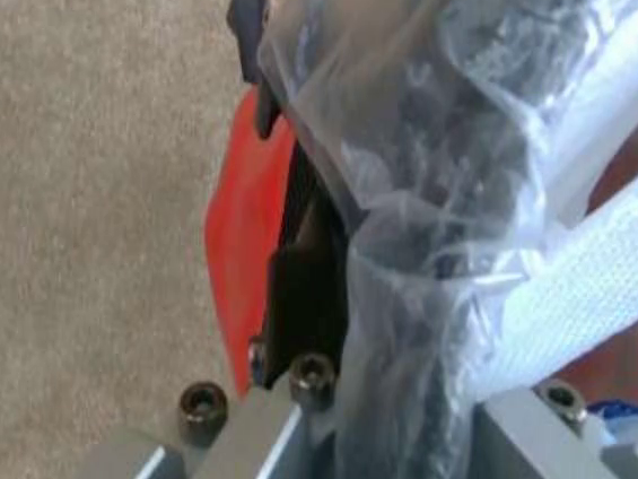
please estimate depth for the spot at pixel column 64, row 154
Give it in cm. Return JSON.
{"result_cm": 43.6}
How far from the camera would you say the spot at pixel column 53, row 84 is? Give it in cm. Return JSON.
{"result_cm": 43.9}
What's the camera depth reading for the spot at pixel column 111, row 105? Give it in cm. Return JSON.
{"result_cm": 46.0}
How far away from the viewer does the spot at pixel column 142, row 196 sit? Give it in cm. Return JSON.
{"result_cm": 46.6}
